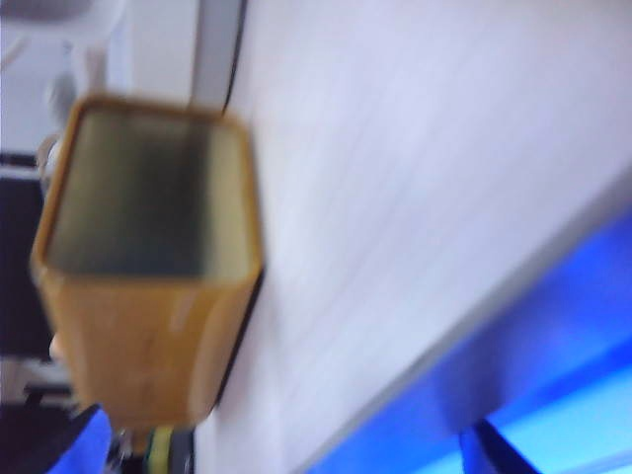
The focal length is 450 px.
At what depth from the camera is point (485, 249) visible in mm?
42

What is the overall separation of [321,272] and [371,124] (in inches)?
1.26

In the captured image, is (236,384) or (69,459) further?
(236,384)

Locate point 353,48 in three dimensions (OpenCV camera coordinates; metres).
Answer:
(0.005, -0.032, 0.076)

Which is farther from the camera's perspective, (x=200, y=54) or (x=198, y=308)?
(x=200, y=54)

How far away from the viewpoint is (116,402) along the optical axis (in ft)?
0.60

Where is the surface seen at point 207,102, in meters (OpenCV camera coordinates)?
(-0.060, -0.070, 0.237)

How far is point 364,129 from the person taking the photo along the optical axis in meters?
0.07

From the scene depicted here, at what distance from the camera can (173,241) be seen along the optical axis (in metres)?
0.13

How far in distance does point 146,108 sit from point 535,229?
0.515ft

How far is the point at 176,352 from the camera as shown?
6.09 inches

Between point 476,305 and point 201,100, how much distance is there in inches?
8.68

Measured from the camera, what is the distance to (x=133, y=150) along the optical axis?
0.15 meters

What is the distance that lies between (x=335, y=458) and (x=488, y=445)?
0.090 ft

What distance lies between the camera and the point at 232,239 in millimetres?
138

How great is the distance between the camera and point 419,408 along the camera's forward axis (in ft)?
0.20

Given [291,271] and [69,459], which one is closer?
[69,459]
